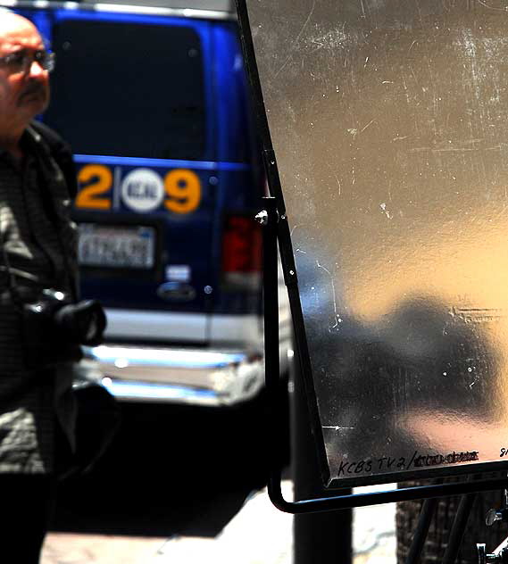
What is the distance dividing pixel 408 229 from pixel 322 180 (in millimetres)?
171

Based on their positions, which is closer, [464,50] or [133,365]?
[464,50]

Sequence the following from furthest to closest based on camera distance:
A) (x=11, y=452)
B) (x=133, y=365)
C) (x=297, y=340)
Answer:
(x=133, y=365) → (x=11, y=452) → (x=297, y=340)

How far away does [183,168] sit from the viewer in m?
10.3

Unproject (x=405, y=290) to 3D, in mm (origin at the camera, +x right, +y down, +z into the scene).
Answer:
(232, 13, 3382)

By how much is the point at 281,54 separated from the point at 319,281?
341 millimetres

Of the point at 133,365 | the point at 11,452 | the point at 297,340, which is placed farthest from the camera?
the point at 133,365

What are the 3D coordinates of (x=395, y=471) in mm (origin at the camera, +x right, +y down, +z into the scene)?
(215, 289, 3380)

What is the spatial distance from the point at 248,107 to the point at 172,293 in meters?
1.03

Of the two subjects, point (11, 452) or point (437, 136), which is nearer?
point (437, 136)

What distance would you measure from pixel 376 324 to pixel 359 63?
39 cm

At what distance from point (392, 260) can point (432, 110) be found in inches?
9.6

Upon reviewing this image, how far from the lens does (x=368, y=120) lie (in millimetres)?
3339

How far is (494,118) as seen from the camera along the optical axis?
349cm

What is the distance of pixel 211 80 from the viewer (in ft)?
35.0

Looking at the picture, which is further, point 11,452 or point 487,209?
point 11,452

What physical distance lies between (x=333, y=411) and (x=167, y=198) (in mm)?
7084

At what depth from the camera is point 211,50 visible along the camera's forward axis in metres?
10.7

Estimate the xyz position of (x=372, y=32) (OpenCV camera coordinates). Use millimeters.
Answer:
(179, -376, 3335)

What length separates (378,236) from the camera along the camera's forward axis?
132 inches

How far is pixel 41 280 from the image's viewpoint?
541 cm

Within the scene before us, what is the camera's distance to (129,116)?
9.49 metres

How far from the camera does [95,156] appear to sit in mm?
10441
